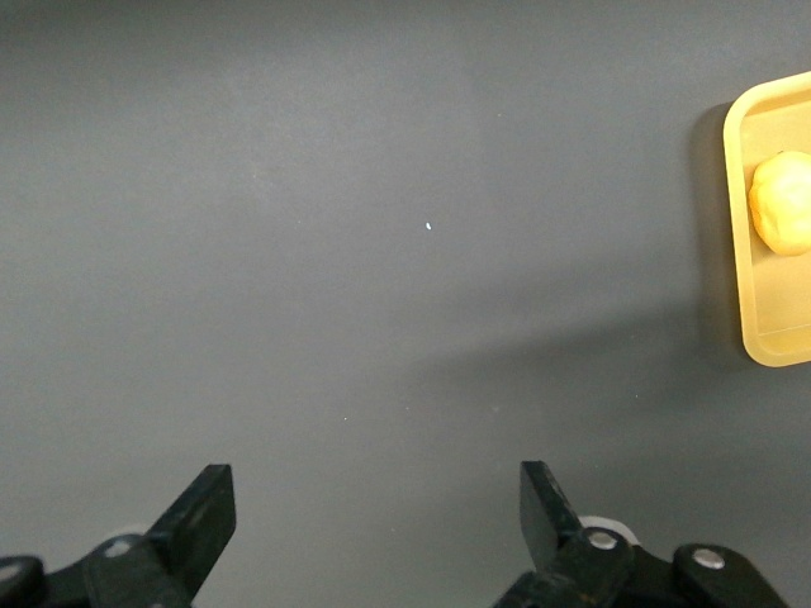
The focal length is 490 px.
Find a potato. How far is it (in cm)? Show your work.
Location: (782, 204)
Opposite edges: (779, 153), (779, 253)
Apparent size = 253 − 153 = 100 px
True size ≈ 8.8 cm
Depth = focal length × true size ÷ apparent size = 490 × 8.8 ÷ 100 = 43.1 cm
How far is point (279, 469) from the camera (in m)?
0.539
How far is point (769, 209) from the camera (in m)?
0.431
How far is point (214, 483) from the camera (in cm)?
13.7
